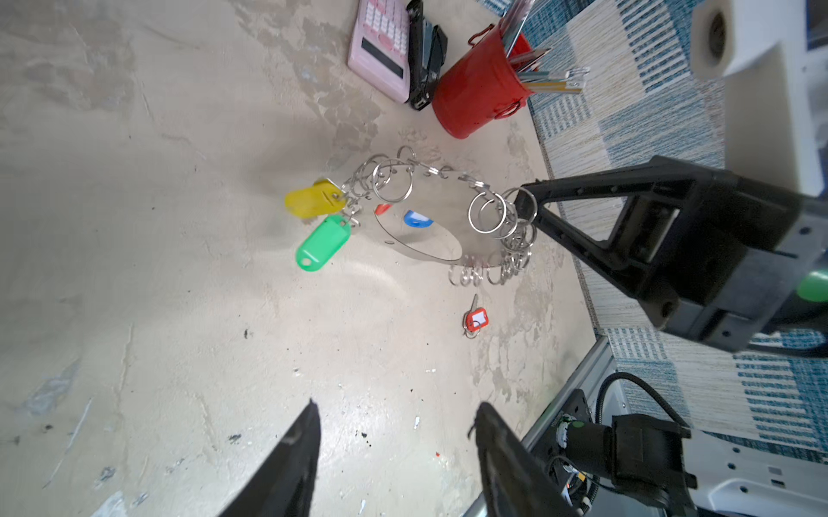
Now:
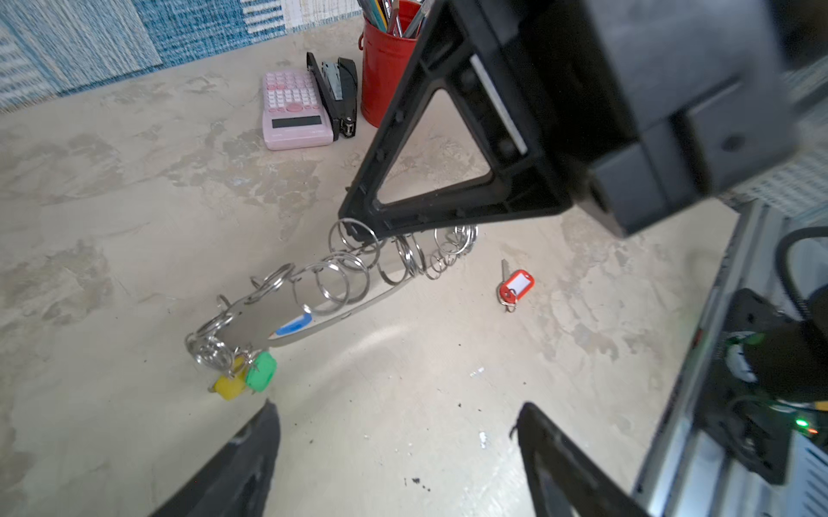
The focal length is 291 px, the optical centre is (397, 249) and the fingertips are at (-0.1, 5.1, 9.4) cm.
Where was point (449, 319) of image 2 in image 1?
[428, 320]
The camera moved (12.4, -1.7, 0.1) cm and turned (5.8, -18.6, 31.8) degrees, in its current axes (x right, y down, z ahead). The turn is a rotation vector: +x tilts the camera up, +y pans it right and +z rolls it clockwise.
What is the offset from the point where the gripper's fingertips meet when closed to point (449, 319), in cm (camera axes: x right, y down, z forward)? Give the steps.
In image 1: (428, 320)
Lens distortion: small
Without the rotation = (428, 320) rotated by (-5.8, 18.6, -31.8) degrees = (576, 301)
Parallax in x = 576 - 449 = 127 px
Pixels from centre = 576 - 397 = 179 px
Depth = (focal length · move right - pixels from centre · move ahead) / parallax = (291 · 12.4 - 179 · 0.1) / 127 = (3608.4 - 17.9) / 127 = 3590.5 / 127 = 28.3 cm
Right of the camera ≈ 5.1 cm
Down from the camera ≈ 6.4 cm
Offset = (right, down, depth) - fingertips = (5.1, 6.4, 28.3) - (-0.1, 5.1, 9.4) = (5.2, 1.3, 18.9) cm
If I closed now, would that point be between the fingertips? no
